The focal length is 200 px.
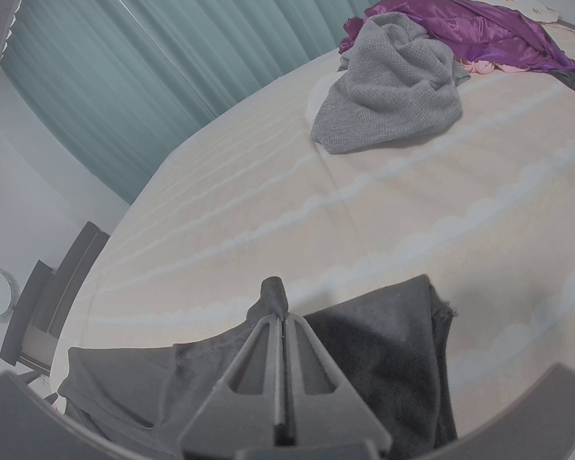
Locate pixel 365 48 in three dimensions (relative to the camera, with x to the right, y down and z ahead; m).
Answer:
(0.084, -0.185, 0.150)

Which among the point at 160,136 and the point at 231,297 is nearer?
the point at 231,297

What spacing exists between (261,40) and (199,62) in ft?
1.458

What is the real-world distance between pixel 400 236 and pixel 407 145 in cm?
10.3

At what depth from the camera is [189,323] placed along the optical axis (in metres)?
0.176

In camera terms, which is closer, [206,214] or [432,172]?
[432,172]

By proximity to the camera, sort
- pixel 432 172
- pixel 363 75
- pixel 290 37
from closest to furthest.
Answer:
pixel 432 172
pixel 363 75
pixel 290 37

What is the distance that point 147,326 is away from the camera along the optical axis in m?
0.207

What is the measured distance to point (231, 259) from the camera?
0.202 m

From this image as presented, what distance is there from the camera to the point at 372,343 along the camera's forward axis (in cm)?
8.9

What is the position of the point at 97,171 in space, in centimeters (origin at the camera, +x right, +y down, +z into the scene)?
(-211.6, -62.1, 159.1)

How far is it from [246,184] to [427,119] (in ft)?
0.779

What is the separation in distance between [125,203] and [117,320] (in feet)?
7.860

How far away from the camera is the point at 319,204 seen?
0.604ft

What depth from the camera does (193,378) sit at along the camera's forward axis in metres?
0.117

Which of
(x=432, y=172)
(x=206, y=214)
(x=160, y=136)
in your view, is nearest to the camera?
(x=432, y=172)

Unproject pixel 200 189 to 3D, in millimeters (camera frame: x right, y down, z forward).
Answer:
(-176, -81, 375)

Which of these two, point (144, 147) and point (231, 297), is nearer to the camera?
point (231, 297)

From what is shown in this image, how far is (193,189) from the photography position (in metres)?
0.398

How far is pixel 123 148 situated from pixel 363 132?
217.4 cm

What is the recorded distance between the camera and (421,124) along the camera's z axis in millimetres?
140

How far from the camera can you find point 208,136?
0.756m

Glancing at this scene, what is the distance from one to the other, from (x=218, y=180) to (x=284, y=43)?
1.241 meters
